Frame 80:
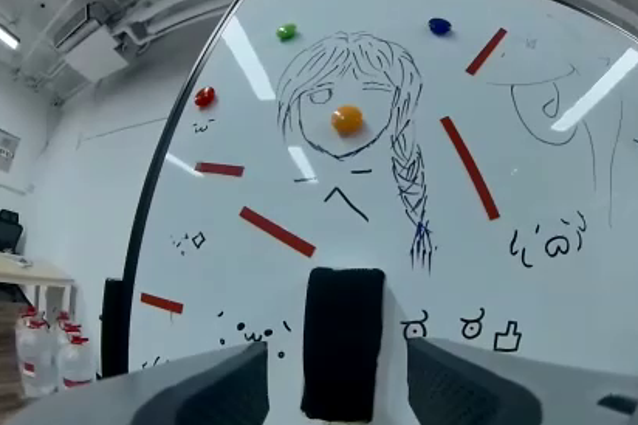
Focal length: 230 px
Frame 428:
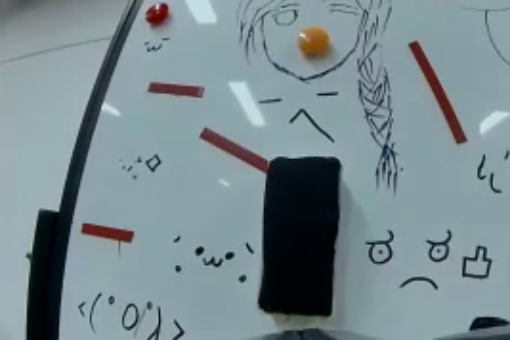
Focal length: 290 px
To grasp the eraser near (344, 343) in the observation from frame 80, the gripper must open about 5.1 cm.
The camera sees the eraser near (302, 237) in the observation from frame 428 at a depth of 19.5 cm.
